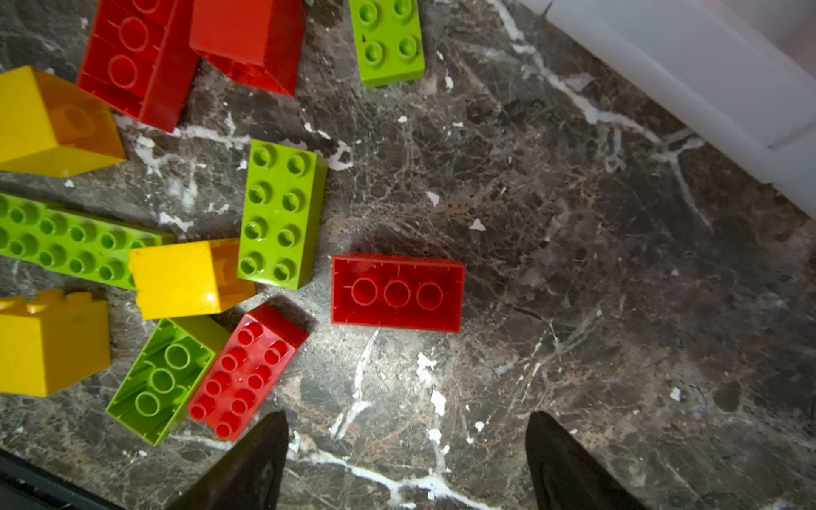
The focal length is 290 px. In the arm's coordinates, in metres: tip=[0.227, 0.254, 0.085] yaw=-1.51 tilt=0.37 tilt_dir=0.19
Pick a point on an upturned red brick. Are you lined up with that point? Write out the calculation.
Upturned red brick: pixel (398, 292)
Where the gripper would land: (408, 343)
Error right in the picture ~ -0.004 m
Error up in the picture ~ 0.032 m
Picture right, in the arm's axes = (cos(yaw), sin(yaw)) = (cos(-1.51), sin(-1.51)) = (0.061, -0.998)
Picture up, in the arm's axes = (-sin(yaw), cos(yaw)) = (0.998, 0.061)
Move = error right * picture right + error up * picture up = -0.004 * (0.061, -0.998) + 0.032 * (0.998, 0.061) = (0.032, 0.006) m
Goal = tip + move = (0.227, 0.254) + (0.032, 0.006) = (0.259, 0.260) m
Distance to move = sqrt(0.032**2 + 0.006**2) = 0.033 m
Lined up (within 0.02 m)? 0.033 >= 0.02, so no
